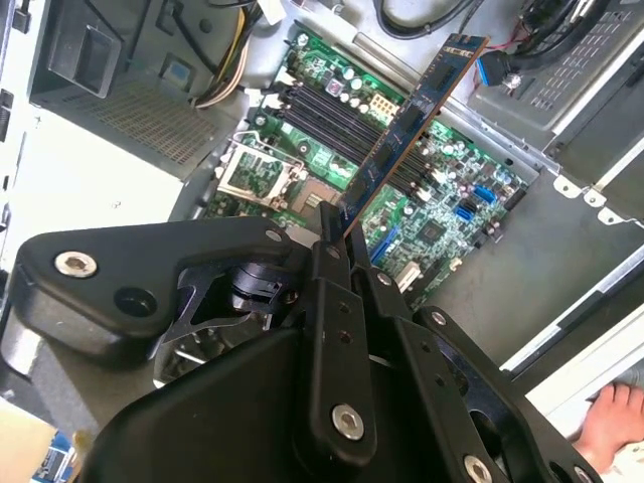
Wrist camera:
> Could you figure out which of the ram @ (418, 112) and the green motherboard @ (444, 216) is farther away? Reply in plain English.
Between the ram @ (418, 112) and the green motherboard @ (444, 216), the more distant from the lens is the green motherboard.
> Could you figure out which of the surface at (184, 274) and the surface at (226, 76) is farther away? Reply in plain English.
Between the surface at (184, 274) and the surface at (226, 76), the more distant from the lens is the surface at (226, 76).
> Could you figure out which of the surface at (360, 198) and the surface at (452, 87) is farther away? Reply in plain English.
Between the surface at (360, 198) and the surface at (452, 87), the more distant from the lens is the surface at (360, 198).
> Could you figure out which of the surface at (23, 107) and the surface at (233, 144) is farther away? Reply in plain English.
Between the surface at (23, 107) and the surface at (233, 144), the more distant from the lens is the surface at (233, 144).
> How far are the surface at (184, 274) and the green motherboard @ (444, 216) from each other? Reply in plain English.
Straight-line distance, the surface at (184, 274) to the green motherboard @ (444, 216): 32.9 centimetres.
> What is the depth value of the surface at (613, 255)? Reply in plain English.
From the lens, the surface at (613, 255) is about 25.7 centimetres away.
